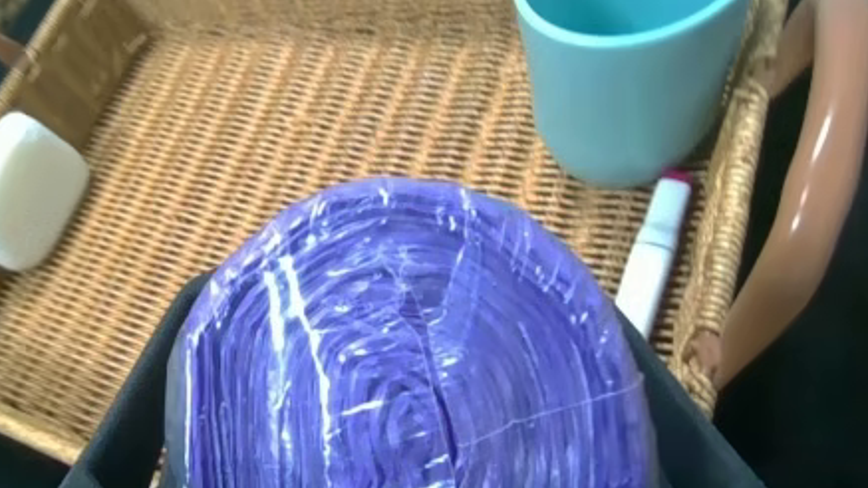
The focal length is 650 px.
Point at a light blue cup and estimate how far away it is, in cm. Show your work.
Location: (634, 56)
Edges: (529, 72), (729, 72)
Size in the image = 729 - 529 = 200 px
Real size ≈ 6.7 cm
Distance from the camera = focal length × real size / size in the image = 650 × 6.7 / 200 = 21.8 cm
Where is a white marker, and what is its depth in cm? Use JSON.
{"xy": [648, 254], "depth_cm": 25.1}
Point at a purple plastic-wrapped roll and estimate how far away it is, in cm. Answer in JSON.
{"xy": [414, 413], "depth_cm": 8.5}
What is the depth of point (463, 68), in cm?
34.3
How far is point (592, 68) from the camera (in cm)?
21.6
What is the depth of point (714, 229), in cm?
20.7
